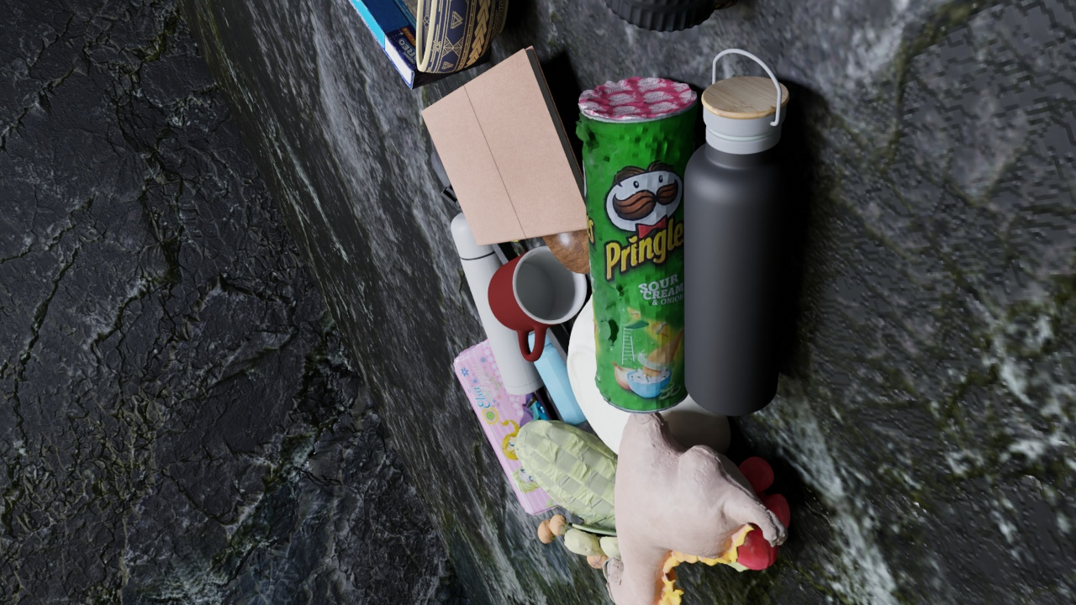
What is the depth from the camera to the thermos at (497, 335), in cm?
88.0
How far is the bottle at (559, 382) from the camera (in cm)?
83.1
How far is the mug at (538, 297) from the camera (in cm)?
73.6
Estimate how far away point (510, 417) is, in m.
0.966
